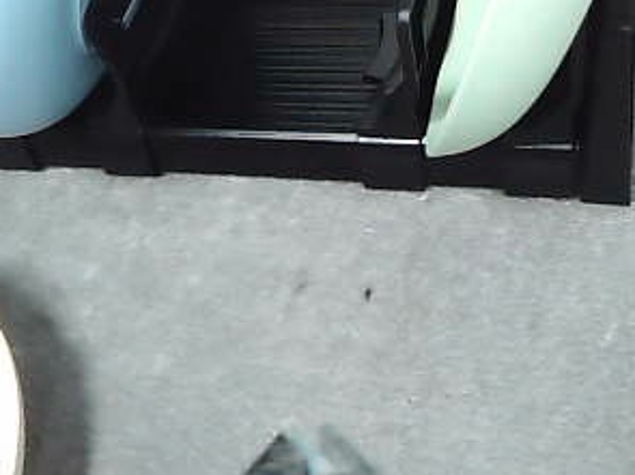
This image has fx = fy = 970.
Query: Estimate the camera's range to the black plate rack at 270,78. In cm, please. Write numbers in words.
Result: Forty centimetres.
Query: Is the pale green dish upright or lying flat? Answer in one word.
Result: Upright
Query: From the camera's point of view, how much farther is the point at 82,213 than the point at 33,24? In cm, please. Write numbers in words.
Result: Nine centimetres.
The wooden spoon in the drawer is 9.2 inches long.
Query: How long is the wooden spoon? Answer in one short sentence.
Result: The wooden spoon is 9.2 inches long.
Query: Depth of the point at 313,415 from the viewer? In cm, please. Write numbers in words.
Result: Thirty-one centimetres.
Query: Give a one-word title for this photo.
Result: Dishrack
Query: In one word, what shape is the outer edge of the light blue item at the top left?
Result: Curved
